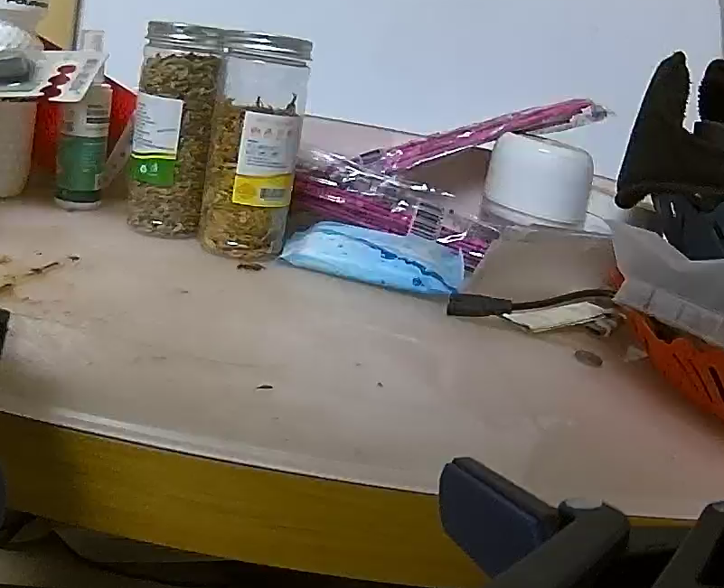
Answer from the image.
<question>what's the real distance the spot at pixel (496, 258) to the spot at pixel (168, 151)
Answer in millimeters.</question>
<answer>222 mm.</answer>
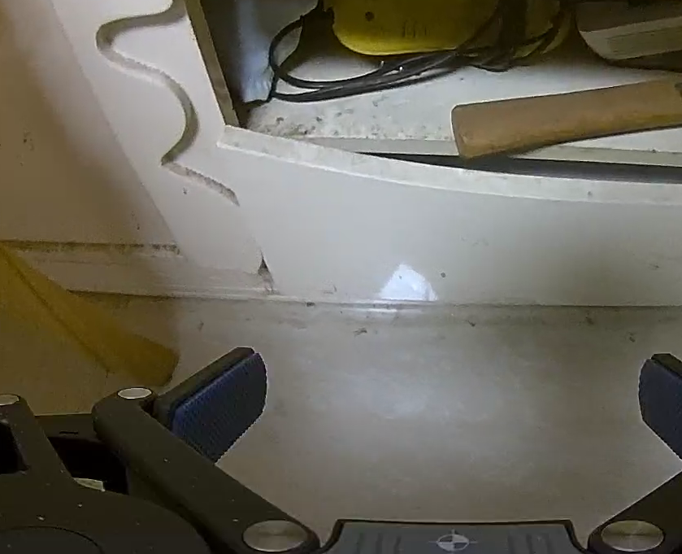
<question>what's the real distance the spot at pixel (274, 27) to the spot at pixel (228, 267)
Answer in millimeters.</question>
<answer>179 mm.</answer>
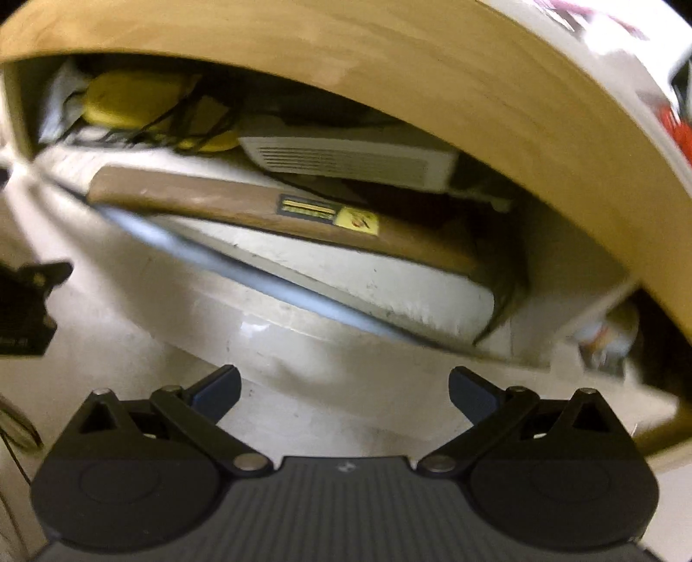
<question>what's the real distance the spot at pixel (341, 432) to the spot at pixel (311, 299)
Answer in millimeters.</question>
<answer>199 mm.</answer>
